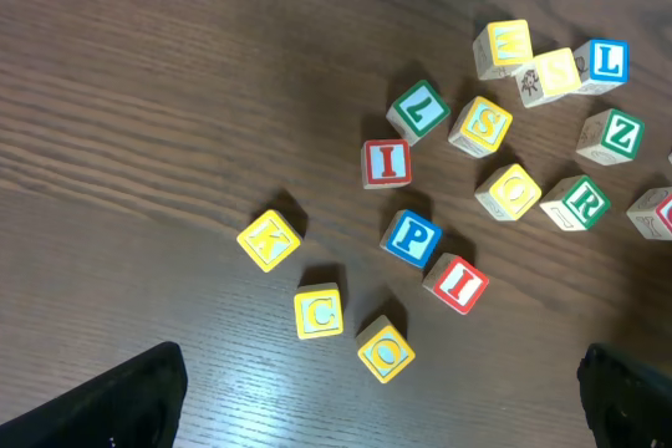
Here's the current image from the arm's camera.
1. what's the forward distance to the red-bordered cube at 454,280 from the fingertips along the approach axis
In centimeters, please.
~16.0 centimeters.
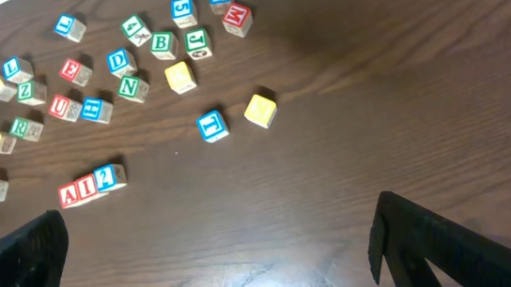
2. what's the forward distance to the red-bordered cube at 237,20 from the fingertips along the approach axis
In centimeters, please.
~34.9 centimeters.
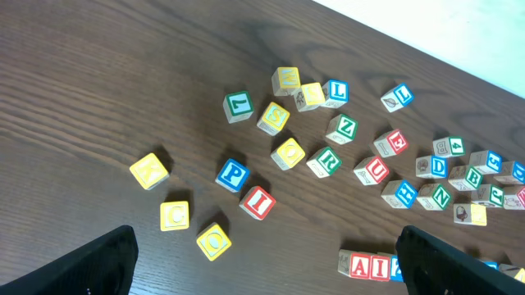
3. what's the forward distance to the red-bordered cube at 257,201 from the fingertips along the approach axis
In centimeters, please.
~18.8 centimeters.
